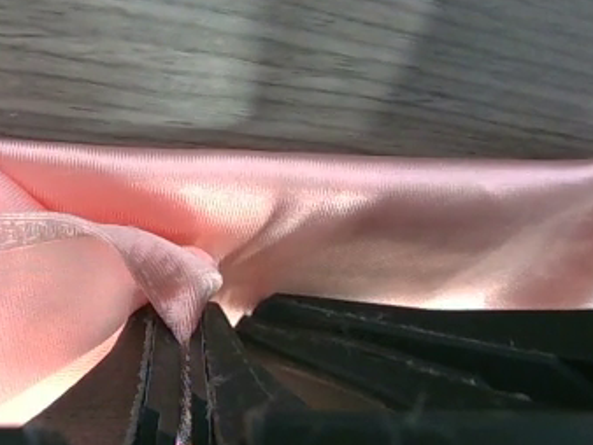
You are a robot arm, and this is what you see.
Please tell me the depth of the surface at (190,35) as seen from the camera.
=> 4.7 in
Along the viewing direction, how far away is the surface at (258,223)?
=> 5.6 in
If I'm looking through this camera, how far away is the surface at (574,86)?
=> 6.1 in
